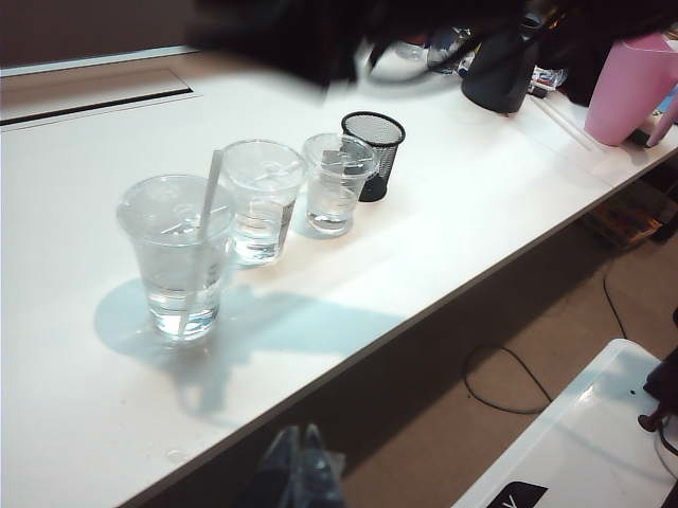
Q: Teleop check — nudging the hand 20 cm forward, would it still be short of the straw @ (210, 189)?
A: Yep.
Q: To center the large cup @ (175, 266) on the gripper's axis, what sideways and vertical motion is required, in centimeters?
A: Left 14.4 cm, down 13.2 cm.
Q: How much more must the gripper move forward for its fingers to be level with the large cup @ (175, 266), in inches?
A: Roughly 11.6 in.
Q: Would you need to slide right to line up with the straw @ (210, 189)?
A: Nope.
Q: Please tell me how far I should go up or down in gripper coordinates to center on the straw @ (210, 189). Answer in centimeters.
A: Down 8.0 cm.
